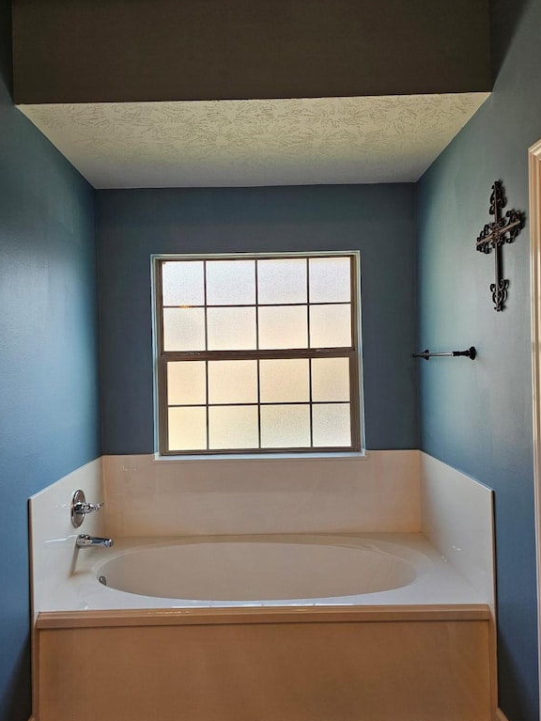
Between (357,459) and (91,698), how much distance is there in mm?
1711

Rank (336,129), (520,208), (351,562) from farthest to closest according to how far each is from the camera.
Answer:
(351,562) → (336,129) → (520,208)

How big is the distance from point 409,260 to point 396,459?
110 cm

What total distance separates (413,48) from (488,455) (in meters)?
1.56

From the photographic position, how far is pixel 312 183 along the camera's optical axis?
3256 mm

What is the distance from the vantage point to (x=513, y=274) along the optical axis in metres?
2.08

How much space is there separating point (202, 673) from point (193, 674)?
0.03 meters

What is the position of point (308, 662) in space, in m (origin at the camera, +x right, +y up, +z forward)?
(0.15, -1.16, 2.28)

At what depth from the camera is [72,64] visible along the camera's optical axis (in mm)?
2194

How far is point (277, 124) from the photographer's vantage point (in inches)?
95.6

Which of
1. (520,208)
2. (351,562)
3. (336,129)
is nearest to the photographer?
(520,208)

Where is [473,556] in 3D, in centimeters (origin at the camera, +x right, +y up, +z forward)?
(84, -81, 245)

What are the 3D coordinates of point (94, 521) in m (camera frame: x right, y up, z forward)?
(-0.92, -0.84, 3.06)

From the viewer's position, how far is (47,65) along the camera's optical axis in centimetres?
220

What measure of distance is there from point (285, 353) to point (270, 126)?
1.33 m

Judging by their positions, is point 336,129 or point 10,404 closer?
point 10,404

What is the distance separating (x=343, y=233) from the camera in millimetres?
3298

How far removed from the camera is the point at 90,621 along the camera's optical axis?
229cm

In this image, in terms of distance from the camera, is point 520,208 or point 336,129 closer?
point 520,208

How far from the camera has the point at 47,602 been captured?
239 centimetres

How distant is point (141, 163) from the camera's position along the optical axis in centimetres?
284

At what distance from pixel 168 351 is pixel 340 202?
1.28 metres
